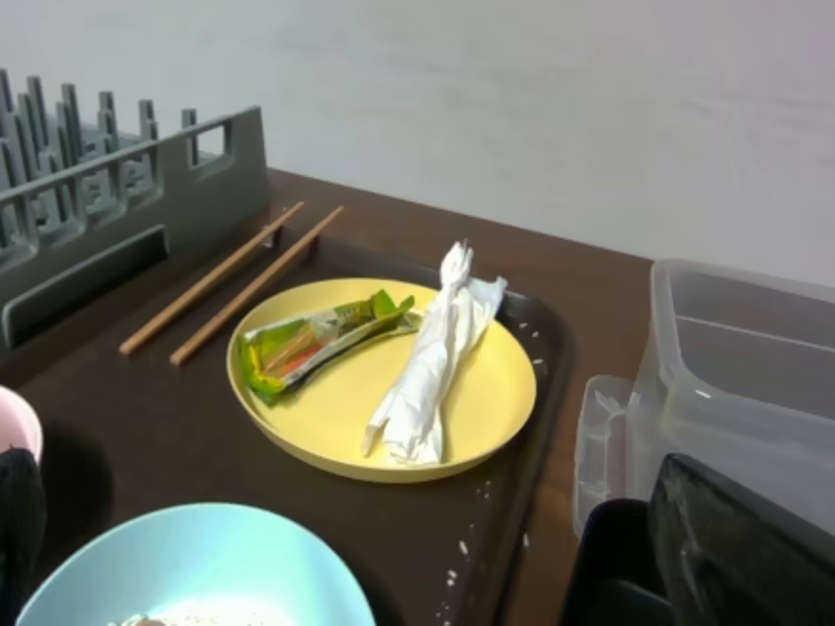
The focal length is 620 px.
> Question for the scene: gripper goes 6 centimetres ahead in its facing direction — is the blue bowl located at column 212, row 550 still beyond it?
yes
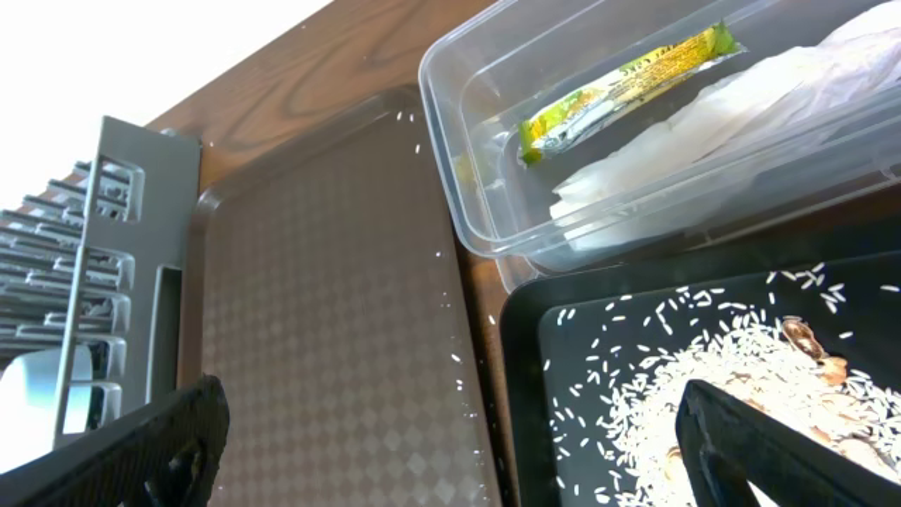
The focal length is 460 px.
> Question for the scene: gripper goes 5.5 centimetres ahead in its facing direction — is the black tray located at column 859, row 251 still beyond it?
yes
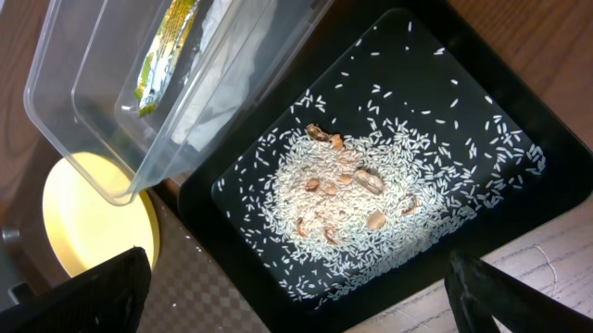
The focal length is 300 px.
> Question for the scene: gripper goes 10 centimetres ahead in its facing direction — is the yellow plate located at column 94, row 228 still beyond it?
yes
